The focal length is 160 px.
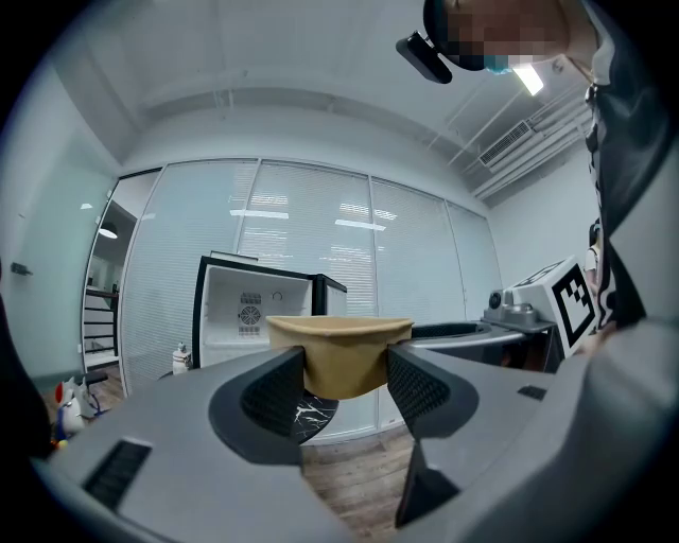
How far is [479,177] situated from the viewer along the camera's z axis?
2292 mm

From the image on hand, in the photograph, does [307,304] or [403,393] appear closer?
[403,393]

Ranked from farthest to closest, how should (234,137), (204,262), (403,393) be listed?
(234,137) > (204,262) > (403,393)

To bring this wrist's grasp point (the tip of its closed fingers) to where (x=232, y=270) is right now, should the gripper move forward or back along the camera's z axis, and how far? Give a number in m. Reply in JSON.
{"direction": "forward", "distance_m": 0.336}

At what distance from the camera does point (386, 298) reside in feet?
4.127

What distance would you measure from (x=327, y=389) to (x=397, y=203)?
175.8 centimetres

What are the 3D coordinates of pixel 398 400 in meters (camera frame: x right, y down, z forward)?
(0.032, 0.075, 0.074)

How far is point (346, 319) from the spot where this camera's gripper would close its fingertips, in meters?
0.051

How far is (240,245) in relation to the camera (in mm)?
1044

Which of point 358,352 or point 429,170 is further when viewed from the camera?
point 429,170

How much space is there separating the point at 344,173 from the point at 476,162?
258.0 centimetres

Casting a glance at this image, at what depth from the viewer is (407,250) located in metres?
1.432

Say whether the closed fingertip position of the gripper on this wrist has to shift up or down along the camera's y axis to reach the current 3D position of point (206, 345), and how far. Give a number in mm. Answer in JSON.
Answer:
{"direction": "down", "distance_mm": 179}

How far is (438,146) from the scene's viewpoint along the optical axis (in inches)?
78.11

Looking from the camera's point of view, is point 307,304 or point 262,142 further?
point 262,142

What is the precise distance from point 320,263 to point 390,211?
2.914ft

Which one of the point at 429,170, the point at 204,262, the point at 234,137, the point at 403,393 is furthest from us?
the point at 429,170

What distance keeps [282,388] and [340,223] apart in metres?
1.322

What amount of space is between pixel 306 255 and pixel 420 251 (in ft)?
3.563

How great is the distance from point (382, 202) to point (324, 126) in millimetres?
1237

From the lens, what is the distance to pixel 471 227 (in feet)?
6.169

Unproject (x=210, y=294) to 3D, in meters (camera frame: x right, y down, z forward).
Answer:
(-0.528, 0.095, 0.532)

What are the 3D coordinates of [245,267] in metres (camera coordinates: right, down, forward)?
(-0.314, -0.009, 0.474)

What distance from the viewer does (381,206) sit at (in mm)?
1474

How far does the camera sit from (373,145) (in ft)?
5.515

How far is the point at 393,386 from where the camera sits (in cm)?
8.2

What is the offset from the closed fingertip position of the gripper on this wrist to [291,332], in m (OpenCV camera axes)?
(-0.041, -0.014, -0.014)
